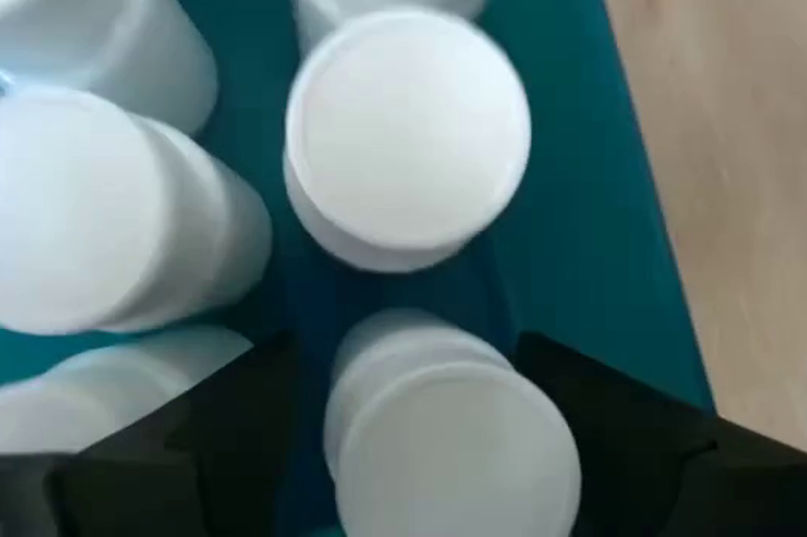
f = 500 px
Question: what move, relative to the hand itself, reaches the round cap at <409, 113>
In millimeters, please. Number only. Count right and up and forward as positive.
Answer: [-4, 52, -22]

